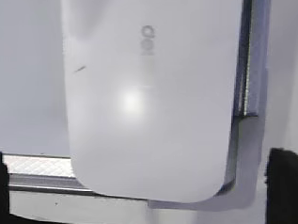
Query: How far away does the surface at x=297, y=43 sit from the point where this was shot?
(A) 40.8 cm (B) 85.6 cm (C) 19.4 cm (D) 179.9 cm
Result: (C)
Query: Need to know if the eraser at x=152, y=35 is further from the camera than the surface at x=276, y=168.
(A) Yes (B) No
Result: (A)
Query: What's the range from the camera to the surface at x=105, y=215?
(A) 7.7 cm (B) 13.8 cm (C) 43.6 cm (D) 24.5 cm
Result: (D)
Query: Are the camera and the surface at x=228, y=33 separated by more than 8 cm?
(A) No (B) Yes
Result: (B)
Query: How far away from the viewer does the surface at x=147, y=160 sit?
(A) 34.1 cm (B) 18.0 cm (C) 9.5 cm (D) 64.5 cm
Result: (B)
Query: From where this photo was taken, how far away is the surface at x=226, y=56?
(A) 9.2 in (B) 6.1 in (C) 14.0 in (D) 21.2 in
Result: (B)
